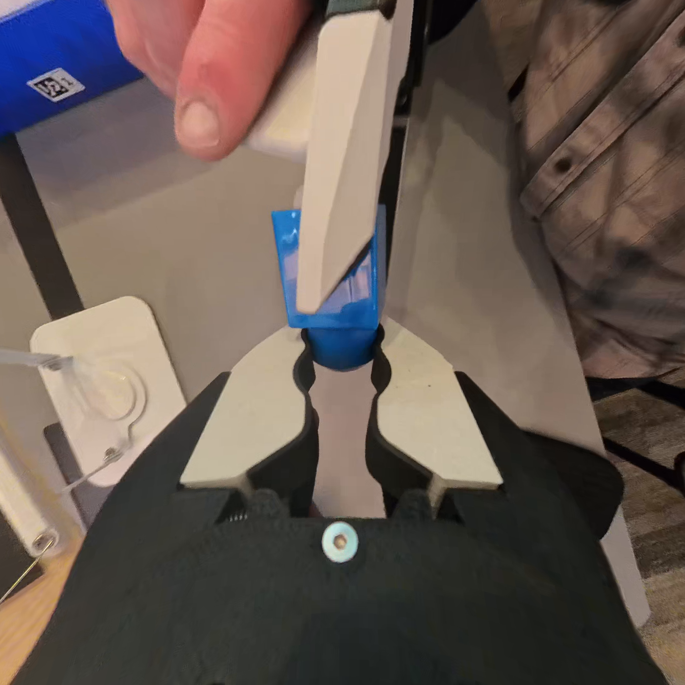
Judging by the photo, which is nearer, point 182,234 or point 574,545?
point 574,545

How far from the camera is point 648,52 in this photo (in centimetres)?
20.6

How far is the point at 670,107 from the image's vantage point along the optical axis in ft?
0.680

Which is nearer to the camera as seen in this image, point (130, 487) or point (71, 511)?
point (130, 487)

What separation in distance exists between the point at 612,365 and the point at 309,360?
0.460 meters

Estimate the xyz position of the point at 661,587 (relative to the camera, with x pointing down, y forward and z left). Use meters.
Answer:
(0.991, 1.163, -1.290)

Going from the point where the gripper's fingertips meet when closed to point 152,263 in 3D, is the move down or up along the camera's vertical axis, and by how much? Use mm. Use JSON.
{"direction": "up", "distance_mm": 89}

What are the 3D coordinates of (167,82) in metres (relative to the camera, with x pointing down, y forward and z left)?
(-0.095, 0.105, 0.064)

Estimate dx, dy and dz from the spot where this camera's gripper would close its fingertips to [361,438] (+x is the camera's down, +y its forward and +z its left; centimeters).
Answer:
(13.6, 23.4, -2.5)

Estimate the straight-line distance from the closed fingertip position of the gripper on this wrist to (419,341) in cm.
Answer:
4.6

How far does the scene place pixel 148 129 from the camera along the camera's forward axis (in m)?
0.346

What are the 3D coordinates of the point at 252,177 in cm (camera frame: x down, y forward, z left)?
(-20.0, 34.9, 11.0)

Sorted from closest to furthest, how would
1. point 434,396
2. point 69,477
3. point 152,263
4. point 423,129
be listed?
point 434,396 < point 423,129 < point 152,263 < point 69,477

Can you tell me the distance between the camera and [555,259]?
1.082ft

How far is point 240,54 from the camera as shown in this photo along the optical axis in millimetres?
72

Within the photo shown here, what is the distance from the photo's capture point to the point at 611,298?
311 mm

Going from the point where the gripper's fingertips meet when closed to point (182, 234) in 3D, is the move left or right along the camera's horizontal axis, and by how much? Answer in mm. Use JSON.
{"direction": "left", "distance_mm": 199}

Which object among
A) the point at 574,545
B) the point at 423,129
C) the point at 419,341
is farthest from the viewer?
the point at 423,129

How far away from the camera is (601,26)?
0.722ft

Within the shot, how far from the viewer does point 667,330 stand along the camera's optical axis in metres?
0.326

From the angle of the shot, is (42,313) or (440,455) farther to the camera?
(42,313)

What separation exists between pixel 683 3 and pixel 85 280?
1.950 ft

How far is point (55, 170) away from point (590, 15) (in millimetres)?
562

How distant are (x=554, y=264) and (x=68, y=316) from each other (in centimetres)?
61.1

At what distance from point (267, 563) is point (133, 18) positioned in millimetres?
156

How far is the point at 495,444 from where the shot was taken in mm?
70

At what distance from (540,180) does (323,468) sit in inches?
16.18
